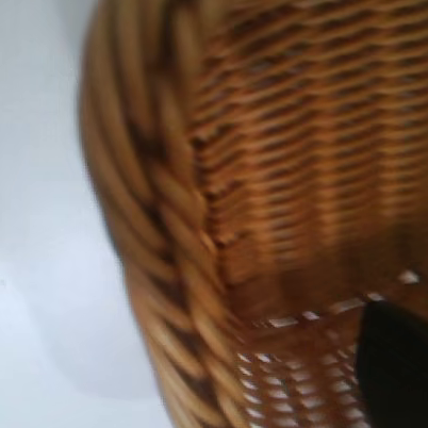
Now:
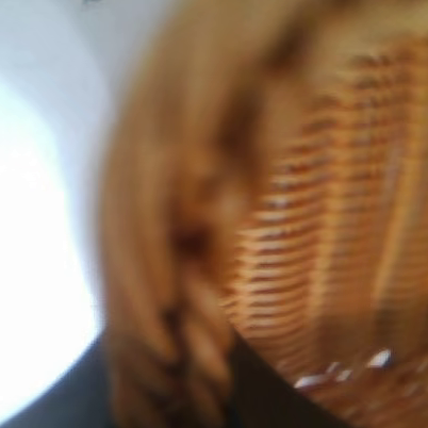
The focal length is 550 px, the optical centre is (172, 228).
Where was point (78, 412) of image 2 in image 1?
on the gripper
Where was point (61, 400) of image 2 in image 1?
on the gripper
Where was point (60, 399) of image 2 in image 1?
on the gripper
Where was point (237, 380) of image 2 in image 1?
on the gripper
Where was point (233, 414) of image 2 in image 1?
on the gripper
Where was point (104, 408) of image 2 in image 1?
on the gripper
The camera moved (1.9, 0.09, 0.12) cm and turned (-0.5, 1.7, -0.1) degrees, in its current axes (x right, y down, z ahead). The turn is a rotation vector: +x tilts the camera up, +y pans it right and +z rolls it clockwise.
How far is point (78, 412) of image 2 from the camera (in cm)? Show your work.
In image 1: it moves with the camera, so can't triangulate
Depth ≈ 7.5 cm
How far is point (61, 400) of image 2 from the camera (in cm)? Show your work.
In image 1: it moves with the camera, so can't triangulate
Depth ≈ 7.9 cm
